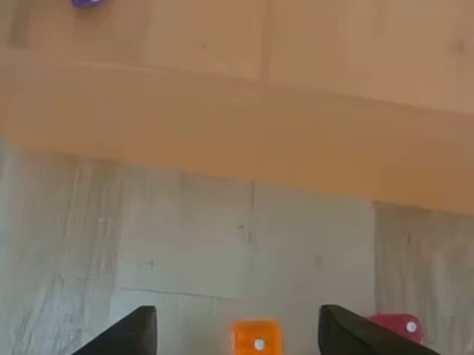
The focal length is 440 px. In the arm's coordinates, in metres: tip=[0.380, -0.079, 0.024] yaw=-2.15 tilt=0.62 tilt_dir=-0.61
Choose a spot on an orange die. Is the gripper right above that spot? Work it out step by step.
Orange die: at (256, 344)
Spot straight below the gripper: (236, 323)
Offset right in the picture ≈ 0.005 m
Offset up in the picture ≈ -0.006 m
Picture right, in the arm's axes = (cos(yaw), sin(yaw)) = (cos(-2.15), sin(-2.15)) = (-0.547, -0.837)
Picture up, in the arm's axes = (-sin(yaw), cos(yaw)) = (0.837, -0.547)
Move = offset right × picture right + offset up × picture up = 0.005 × (-0.547, -0.837) + (-0.006) × (0.837, -0.547) = (-0.008, -0.001) m
Target = tip + move = (0.380, -0.079) + (-0.008, -0.001) = (0.372, -0.080) m
Distance to move = √((-0.008)² + (-0.001)²) = 0.008 m
Lined up (within 0.02 m)? 0.008 < 0.02, so yes
